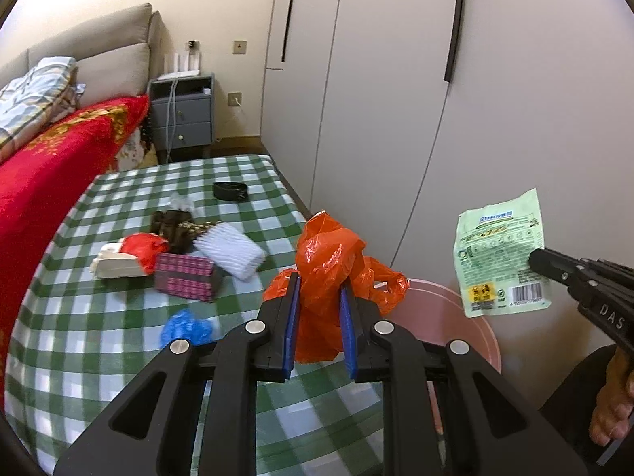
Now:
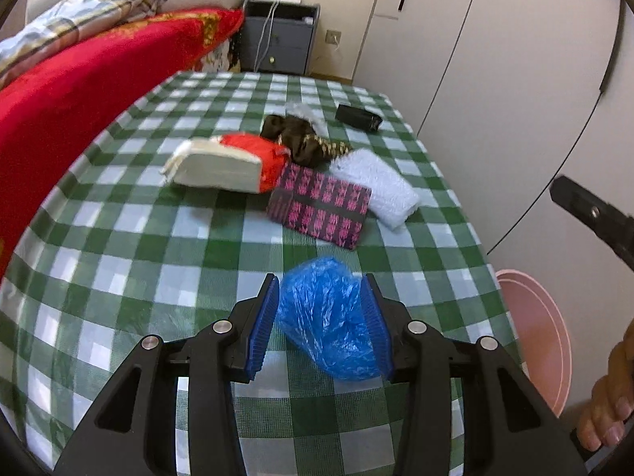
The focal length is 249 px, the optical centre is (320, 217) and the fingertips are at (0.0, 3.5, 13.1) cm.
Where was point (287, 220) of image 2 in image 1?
[167, 290]
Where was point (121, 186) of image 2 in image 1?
[71, 284]
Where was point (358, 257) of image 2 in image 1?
[216, 306]
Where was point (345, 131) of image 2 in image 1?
[218, 206]
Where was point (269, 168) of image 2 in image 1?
[151, 257]
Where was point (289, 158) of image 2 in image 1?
[167, 245]
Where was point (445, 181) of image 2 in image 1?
[303, 225]
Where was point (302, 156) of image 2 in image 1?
[175, 241]
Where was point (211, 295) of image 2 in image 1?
[130, 344]
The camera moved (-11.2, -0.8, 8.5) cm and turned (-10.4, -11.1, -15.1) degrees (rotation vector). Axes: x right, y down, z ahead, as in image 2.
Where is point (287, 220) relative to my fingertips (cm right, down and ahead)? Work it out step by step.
Same point in image 1: (167, 290)
Lens distortion: too large to triangulate
Estimated depth ≈ 20.0 cm
Right of the camera = (x − centre x) × depth ÷ focal length = (287 − 320) × 20.0 ÷ 249 = -2.7 cm
Down from the camera = (y − centre y) × depth ÷ focal length = (220 − 217) × 20.0 ÷ 249 = 0.2 cm
From the fingertips = (right, down, depth) − fingertips = (-2.7, 0.2, 20.0) − (0.0, 3.5, 13.1) = (-2.7, -3.3, 6.9) cm
Between the fingers? no
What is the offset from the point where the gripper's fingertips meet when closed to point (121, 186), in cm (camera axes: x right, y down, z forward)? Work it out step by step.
Same point in image 1: (71, 284)
Lens distortion: too large to triangulate
Estimated depth ≈ 19.0 cm
Right of the camera ≈ -20.0 cm
Down from the camera ≈ -3.1 cm
From the fingertips = (right, down, depth) − fingertips = (-20.0, -3.1, 19.0) − (0.0, 3.5, 13.1) = (-20.0, -6.6, 5.9) cm
Between the fingers? no
